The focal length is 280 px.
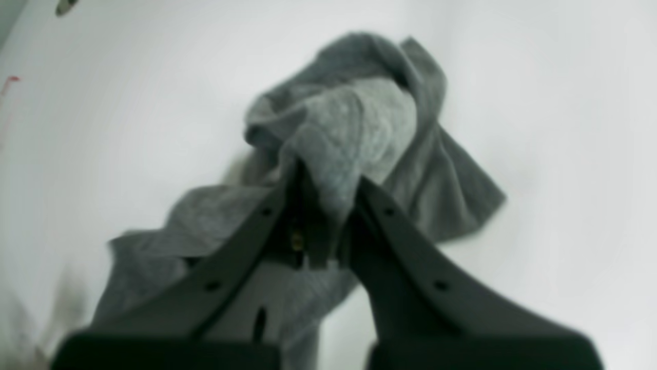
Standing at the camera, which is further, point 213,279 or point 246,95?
point 246,95

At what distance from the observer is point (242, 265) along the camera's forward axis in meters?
0.064

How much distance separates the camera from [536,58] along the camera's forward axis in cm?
24.3

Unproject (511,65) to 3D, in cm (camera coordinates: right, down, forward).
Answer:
(16.1, -10.6, 24.7)

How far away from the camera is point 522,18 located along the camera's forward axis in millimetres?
256

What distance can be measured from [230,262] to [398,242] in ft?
0.135

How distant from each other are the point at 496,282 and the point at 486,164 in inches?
3.63

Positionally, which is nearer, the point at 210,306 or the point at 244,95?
the point at 210,306

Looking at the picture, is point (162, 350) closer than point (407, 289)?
Yes

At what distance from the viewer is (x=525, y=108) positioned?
23.5 cm

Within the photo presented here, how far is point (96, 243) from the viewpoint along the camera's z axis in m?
0.327

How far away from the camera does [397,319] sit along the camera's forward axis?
7.0cm

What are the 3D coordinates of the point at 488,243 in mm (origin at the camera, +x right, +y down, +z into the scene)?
(123, 45, 217)

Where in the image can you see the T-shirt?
[360, 118]

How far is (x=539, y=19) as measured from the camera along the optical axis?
251 millimetres

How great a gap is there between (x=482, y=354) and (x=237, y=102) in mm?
333

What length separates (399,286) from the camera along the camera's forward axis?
66mm
